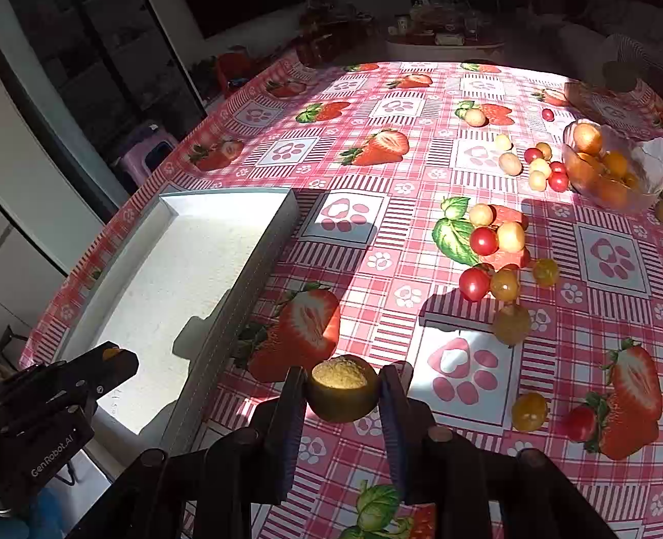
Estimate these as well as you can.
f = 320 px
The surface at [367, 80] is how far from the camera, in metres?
0.516 metres.
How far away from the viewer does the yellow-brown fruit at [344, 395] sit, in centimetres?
10.7 centimetres.
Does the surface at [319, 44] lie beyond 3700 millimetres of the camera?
No.
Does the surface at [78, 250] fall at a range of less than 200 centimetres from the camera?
Yes.
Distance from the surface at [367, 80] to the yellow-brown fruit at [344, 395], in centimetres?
57.9 centimetres.
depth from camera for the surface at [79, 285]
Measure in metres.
0.290 metres.
